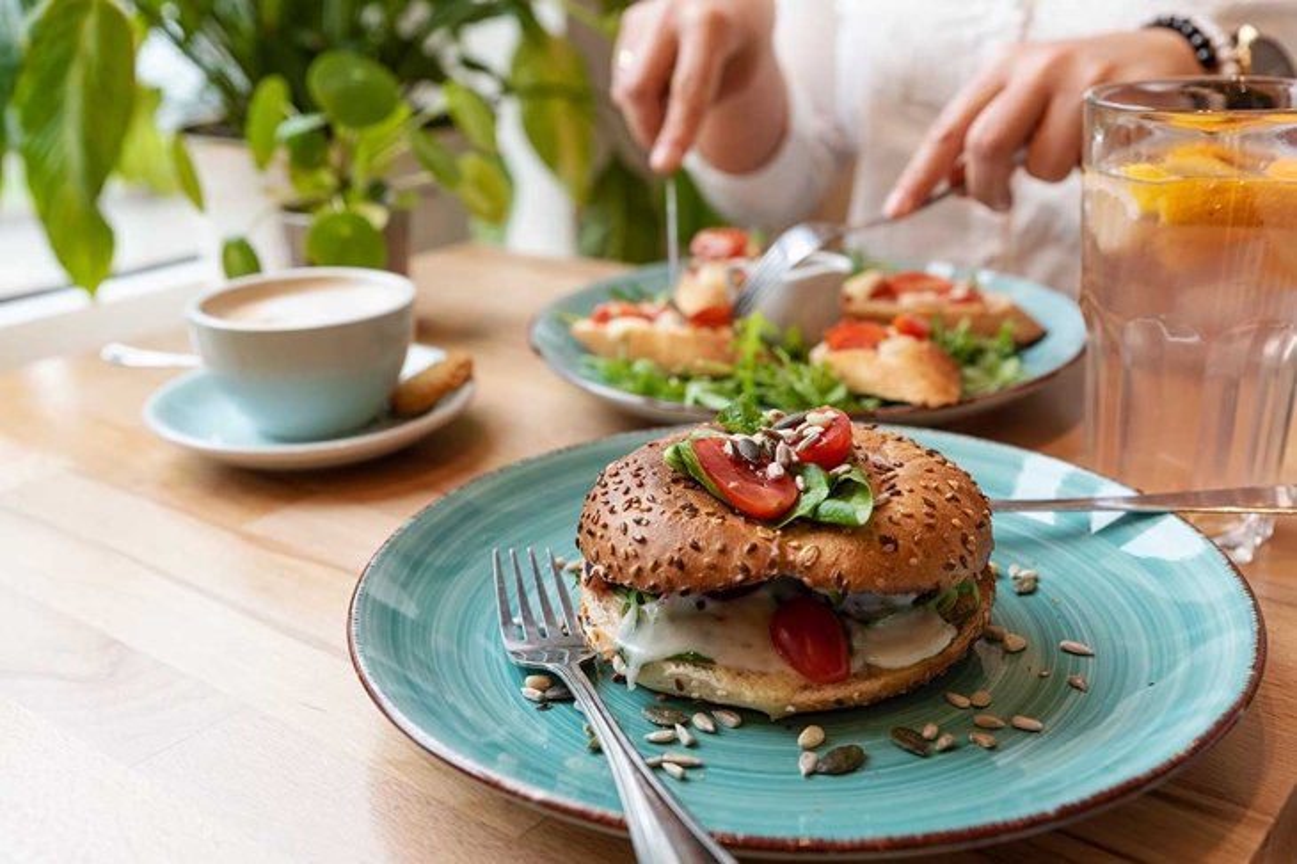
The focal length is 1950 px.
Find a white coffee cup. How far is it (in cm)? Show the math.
Pixel: (306, 347)
Endpoints: (199, 352), (411, 338)
Size in the image = sqrt((411 - 199)**2 + (352 - 338)**2) = 212 px
Real size ~ 9.0 cm
Distance from the camera = focal length * real size / size in the image = 1950 * 9.0 / 212 = 82.8 cm
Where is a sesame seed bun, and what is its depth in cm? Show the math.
Pixel: (823, 557)
Endpoints: (578, 532), (990, 525)
Size in the image = sqrt((990 - 578)**2 + (532 - 525)**2) = 412 px
Real size ~ 12.6 cm
Distance from the camera = focal length * real size / size in the image = 1950 * 12.6 / 412 = 59.6 cm
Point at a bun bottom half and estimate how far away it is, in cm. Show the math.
Pixel: (780, 685)
Endpoints: (588, 642), (958, 660)
Size in the image = sqrt((958 - 588)**2 + (660 - 642)**2) = 370 px
Real size ~ 11.2 cm
Distance from the camera = focal length * real size / size in the image = 1950 * 11.2 / 370 = 59.0 cm
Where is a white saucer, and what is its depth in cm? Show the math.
Pixel: (247, 447)
Endpoints: (148, 425), (468, 404)
Size in the image = sqrt((468 - 148)**2 + (425 - 404)**2) = 321 px
Real size ~ 13.9 cm
Distance from the camera = focal length * real size / size in the image = 1950 * 13.9 / 321 = 84.4 cm
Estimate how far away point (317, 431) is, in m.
0.83
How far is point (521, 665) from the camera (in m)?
0.62
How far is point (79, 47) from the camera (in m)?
1.02
